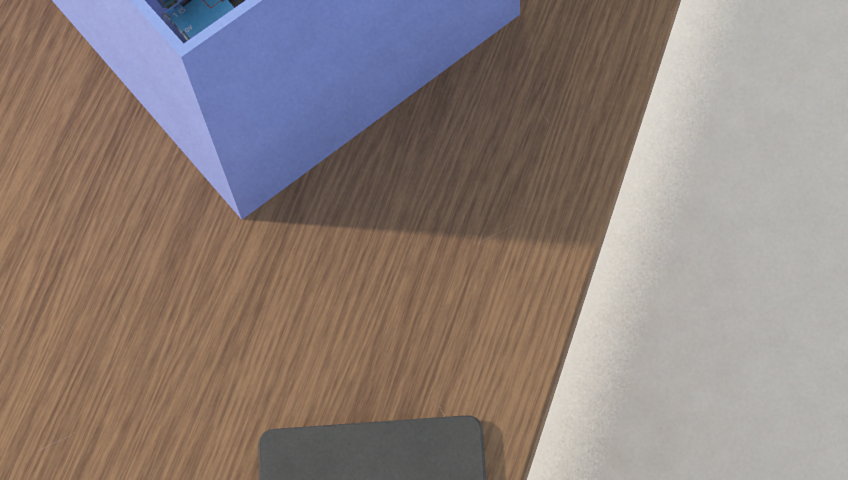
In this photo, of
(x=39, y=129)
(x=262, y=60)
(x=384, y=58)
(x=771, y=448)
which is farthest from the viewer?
(x=771, y=448)

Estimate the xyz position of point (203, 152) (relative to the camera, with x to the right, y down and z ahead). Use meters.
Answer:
(-0.150, -0.059, 1.073)

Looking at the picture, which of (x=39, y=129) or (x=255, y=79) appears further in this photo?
(x=39, y=129)

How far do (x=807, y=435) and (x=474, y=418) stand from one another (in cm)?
98.0

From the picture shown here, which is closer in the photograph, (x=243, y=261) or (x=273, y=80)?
(x=273, y=80)

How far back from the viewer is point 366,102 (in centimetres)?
111.8

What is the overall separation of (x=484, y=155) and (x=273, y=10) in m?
0.238

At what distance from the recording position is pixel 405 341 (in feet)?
3.526

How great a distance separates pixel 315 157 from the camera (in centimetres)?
112.7

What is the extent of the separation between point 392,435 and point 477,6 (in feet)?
1.026

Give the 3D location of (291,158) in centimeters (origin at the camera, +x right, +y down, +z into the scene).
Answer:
(-9.3, -5.7, 110.4)

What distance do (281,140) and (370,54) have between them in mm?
84

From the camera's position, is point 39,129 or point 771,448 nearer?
point 39,129

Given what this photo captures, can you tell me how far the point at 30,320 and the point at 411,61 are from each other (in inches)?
12.68

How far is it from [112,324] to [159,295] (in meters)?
0.038

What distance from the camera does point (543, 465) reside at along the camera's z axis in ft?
6.285

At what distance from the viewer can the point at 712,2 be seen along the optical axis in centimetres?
217.9

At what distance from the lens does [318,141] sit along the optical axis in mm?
1112

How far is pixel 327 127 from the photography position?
1106 mm

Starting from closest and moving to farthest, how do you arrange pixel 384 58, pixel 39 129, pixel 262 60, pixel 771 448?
pixel 262 60, pixel 384 58, pixel 39 129, pixel 771 448

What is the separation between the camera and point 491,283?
3.573 feet

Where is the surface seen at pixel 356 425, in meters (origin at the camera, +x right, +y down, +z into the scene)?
(-0.045, 0.123, 1.043)

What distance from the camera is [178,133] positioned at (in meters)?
1.110
